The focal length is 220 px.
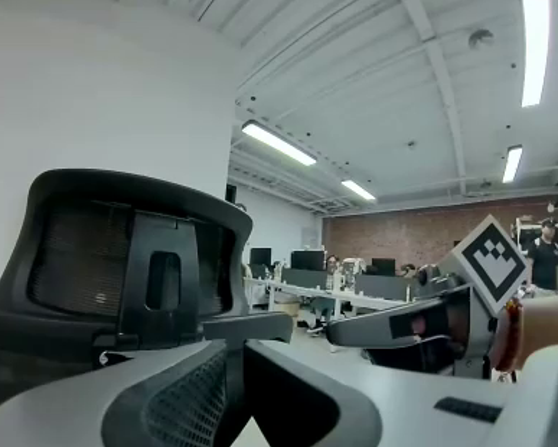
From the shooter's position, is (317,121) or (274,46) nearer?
(274,46)

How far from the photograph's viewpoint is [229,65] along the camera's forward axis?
1.61 meters

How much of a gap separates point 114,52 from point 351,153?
356.1 centimetres

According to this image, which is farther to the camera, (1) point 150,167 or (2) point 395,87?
(2) point 395,87

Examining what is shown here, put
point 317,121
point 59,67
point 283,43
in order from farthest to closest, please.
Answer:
point 317,121
point 283,43
point 59,67

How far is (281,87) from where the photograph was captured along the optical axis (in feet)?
7.39

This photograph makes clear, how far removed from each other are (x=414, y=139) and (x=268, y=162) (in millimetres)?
2441

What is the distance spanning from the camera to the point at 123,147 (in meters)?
0.98

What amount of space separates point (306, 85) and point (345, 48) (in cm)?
60.9

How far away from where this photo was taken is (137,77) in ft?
3.45

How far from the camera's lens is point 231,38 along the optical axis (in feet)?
5.23

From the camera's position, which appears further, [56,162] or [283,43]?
[283,43]

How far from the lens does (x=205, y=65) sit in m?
1.43

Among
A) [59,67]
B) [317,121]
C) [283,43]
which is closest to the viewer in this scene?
[59,67]

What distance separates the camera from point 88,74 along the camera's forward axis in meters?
0.83

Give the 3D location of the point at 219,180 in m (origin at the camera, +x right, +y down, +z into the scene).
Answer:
(-0.392, -0.293, 1.422)

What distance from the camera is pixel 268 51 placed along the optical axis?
177.1 centimetres

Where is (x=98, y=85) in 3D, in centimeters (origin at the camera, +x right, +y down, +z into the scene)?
(-98.9, -83.2, 87.9)

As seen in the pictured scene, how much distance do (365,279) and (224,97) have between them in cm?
246.0

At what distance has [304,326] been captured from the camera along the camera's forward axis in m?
3.68

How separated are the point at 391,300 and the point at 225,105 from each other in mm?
2551

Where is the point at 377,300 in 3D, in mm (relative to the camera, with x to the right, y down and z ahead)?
(1173, 882, 2446)

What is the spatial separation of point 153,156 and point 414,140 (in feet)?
11.75
